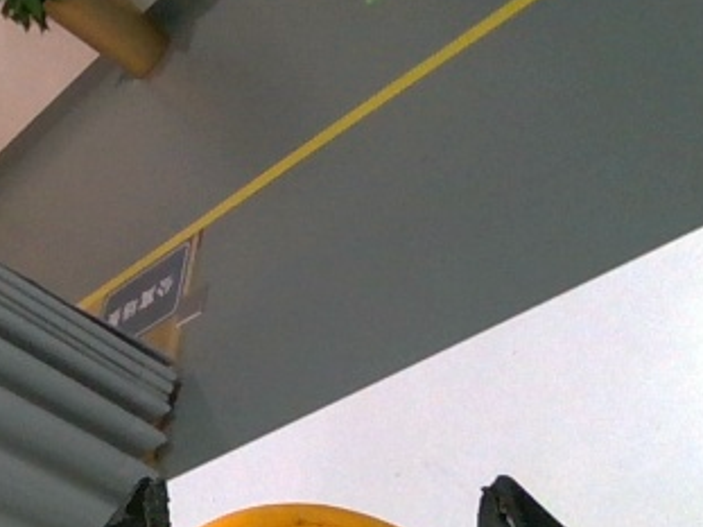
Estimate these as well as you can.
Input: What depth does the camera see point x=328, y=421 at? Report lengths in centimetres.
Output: 62
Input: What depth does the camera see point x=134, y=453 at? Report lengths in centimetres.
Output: 209
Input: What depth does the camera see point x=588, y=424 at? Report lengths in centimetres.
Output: 47
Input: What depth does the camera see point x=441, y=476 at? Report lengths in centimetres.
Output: 52
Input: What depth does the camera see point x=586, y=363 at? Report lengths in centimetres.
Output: 50
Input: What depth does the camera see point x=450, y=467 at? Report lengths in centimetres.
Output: 52
